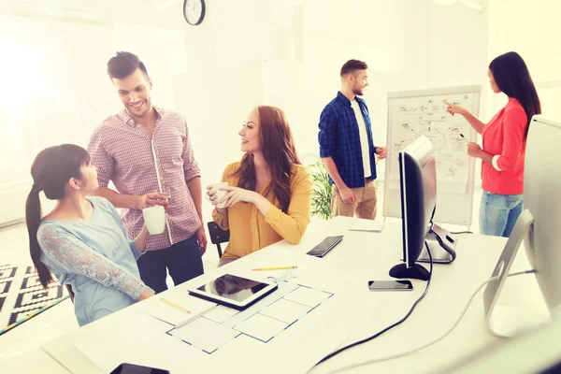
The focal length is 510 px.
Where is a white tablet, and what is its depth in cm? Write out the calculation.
Position in the image: (234, 291)
Edges: (189, 291), (276, 288)
Span in pixels = sqrt((276 - 189)^2 + (291 - 288)^2) = 87 px
Physical span: about 24.0 cm
Depth = focal length * physical span / span in pixels = 510 * 24.0 / 87 = 140.7 cm
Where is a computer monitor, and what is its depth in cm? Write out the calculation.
Position in the image: (416, 205)
Edges: (410, 276), (420, 137)
Span in pixels = sqrt((420 - 410)^2 + (276 - 137)^2) = 139 px
Physical span: about 36.4 cm
Depth = focal length * physical span / span in pixels = 510 * 36.4 / 139 = 133.6 cm
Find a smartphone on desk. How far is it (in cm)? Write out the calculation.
Position in the image: (390, 285)
Edges: (368, 285), (412, 285)
Span in pixels = 412 - 368 = 44 px
Physical span: about 12.3 cm
Depth = focal length * physical span / span in pixels = 510 * 12.3 / 44 = 142.6 cm
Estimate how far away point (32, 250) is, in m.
1.543
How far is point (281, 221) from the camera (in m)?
1.806
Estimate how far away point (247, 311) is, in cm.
130.3
